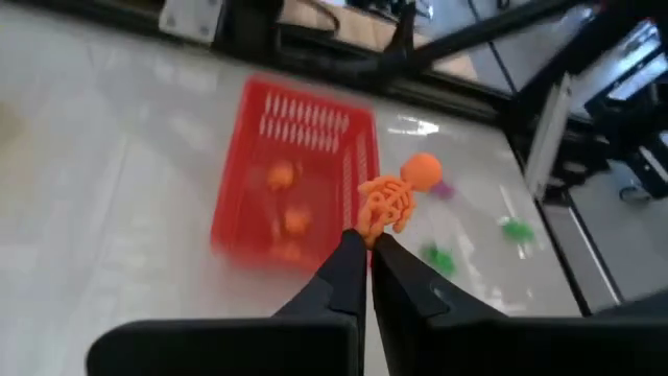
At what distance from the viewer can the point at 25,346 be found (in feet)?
0.606

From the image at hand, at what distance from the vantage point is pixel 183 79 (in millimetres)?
321

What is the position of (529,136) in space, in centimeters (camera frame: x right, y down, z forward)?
(27.9, -7.9, 48.8)

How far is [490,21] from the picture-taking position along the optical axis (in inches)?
14.58

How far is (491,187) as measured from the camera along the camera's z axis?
0.418 metres

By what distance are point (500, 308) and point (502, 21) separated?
303 mm

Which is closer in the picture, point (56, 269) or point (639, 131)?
point (56, 269)

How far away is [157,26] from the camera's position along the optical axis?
32.7cm

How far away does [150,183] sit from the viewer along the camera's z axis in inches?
10.15

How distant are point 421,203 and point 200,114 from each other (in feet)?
0.770

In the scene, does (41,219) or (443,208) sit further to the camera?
(443,208)

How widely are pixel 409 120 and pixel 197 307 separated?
1.050ft

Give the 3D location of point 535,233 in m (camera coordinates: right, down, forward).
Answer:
(0.236, 0.051, 0.400)

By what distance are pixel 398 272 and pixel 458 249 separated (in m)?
0.292

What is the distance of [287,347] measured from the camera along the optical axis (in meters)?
0.036

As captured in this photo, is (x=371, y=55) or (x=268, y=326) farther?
(x=371, y=55)

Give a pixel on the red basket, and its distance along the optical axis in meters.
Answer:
(292, 166), 0.309 meters

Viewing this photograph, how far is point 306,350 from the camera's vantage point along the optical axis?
3.6 cm
